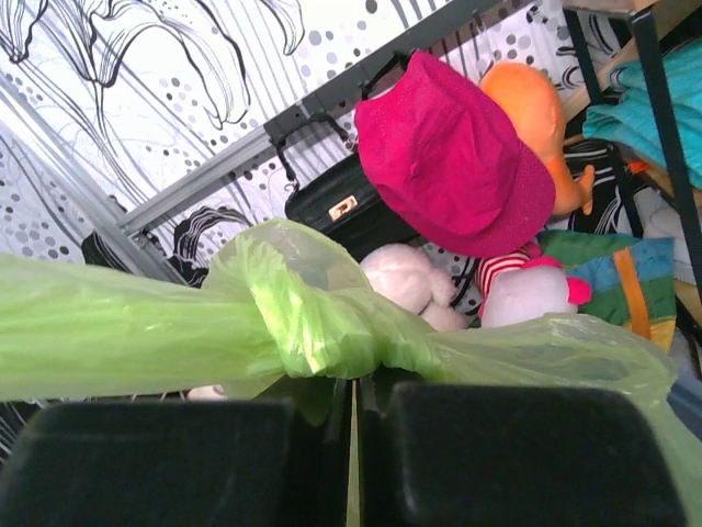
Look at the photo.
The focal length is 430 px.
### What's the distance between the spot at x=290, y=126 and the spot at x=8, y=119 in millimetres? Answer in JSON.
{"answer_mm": 469}

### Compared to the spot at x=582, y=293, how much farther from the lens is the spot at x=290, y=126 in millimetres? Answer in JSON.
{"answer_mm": 76}

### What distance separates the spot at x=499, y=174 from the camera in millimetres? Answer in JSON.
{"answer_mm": 446}

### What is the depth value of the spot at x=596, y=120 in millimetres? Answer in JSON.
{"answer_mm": 467}

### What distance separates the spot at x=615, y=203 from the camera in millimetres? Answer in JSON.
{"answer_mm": 576}

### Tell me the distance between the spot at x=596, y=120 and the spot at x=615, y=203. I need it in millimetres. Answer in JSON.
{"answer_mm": 160}

